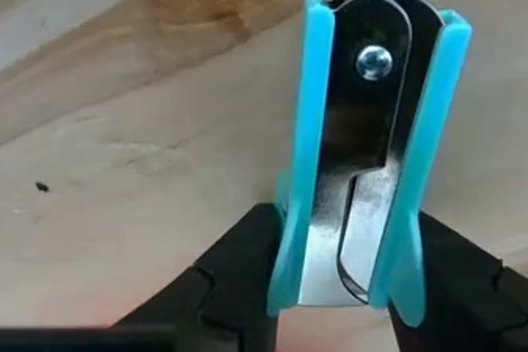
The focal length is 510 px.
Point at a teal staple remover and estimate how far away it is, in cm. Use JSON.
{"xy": [387, 44], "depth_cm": 7.2}
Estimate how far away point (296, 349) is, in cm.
13.3
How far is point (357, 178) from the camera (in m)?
0.081
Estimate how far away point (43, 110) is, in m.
0.090
